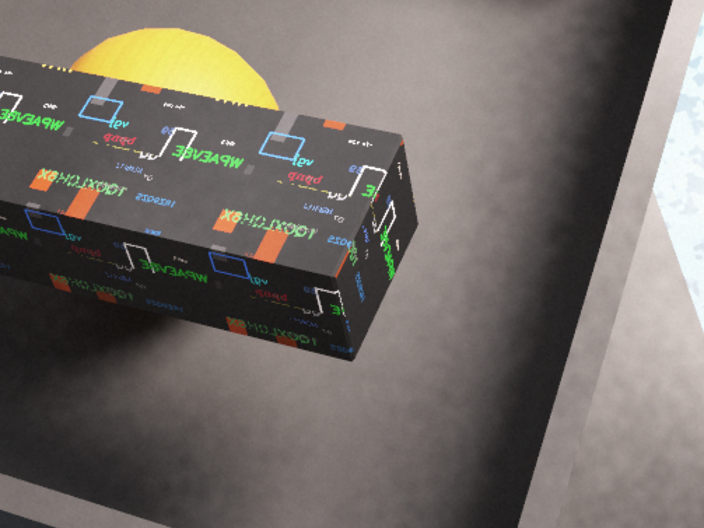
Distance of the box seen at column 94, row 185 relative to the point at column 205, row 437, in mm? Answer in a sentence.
The Euclidean distance from the point at column 205, row 437 to the box seen at column 94, row 185 measures 130 millimeters.
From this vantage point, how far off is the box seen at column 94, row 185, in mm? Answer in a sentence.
Measured from the camera, the box seen at column 94, row 185 is 474 millimeters away.
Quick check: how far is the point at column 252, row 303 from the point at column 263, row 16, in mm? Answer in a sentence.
The distance of the point at column 252, row 303 from the point at column 263, row 16 is about 190 millimeters.
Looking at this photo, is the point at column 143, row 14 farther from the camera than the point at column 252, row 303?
Yes.
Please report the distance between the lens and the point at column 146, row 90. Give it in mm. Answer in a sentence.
The range from the camera to the point at column 146, row 90 is 493 millimeters.
